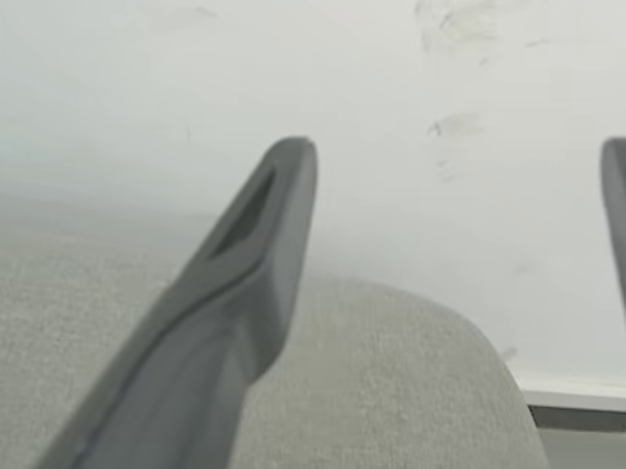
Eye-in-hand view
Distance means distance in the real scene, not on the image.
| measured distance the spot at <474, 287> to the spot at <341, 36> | 281 mm |
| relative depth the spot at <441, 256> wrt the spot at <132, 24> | 131 mm |
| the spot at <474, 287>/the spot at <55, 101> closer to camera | The spot at <55, 101> |
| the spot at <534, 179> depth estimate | 599 mm |
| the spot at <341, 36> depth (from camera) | 521 mm |
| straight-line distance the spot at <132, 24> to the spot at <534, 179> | 338 mm |
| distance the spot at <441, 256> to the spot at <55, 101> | 335 mm |
